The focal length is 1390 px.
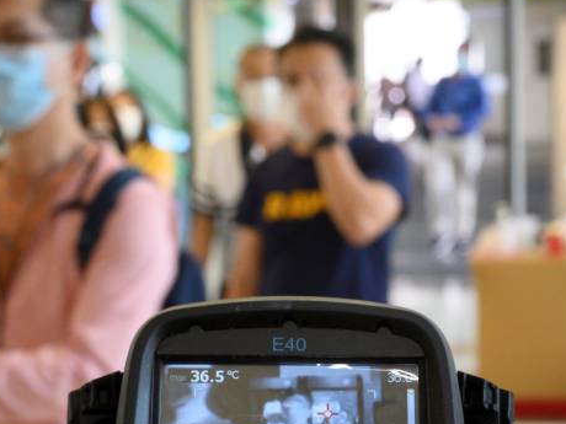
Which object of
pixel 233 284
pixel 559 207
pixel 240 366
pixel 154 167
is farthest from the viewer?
pixel 559 207

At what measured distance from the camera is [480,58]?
809 cm

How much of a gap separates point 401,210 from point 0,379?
5.61 ft

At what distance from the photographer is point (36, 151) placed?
2368 millimetres

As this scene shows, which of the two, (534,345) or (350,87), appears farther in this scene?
(534,345)

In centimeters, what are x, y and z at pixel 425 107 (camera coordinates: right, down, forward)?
(79, -58, 776)

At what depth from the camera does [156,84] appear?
6606 mm

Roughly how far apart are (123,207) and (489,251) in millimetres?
4420

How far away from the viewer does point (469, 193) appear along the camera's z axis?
872cm

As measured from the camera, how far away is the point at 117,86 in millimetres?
6430

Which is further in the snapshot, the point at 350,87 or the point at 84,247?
the point at 350,87

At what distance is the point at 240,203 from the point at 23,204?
4.85ft

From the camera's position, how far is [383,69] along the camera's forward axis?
751cm

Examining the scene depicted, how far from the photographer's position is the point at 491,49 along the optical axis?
817 cm

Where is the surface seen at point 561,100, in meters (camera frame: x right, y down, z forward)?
(1.71, -0.69, 8.62)

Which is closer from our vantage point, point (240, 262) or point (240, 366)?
point (240, 366)

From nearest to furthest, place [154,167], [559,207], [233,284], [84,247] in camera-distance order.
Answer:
[84,247], [233,284], [154,167], [559,207]

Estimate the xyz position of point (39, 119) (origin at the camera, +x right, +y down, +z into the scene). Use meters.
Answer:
(-0.42, -0.16, 2.39)

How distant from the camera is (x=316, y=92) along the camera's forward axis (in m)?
3.85

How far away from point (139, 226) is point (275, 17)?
4.87 metres

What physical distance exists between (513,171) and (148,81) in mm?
1991

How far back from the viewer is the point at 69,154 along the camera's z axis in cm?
236

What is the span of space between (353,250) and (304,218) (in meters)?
0.16
